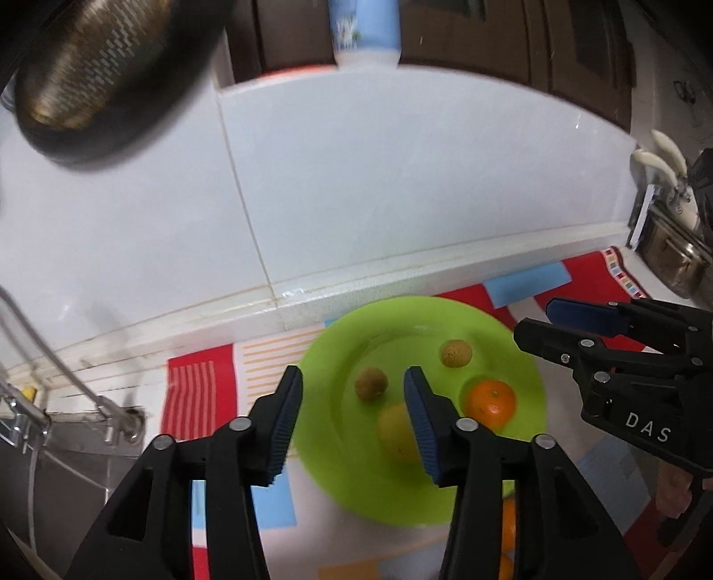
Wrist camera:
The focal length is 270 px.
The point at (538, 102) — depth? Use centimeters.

~18.4 centimeters

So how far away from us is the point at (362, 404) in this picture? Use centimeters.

~21.9 centimeters

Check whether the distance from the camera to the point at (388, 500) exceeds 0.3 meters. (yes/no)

no

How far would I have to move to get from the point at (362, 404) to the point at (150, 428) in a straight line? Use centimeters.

~22.7 centimeters

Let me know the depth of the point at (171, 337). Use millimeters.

~253 millimeters

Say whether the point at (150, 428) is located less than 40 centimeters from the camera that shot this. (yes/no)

yes

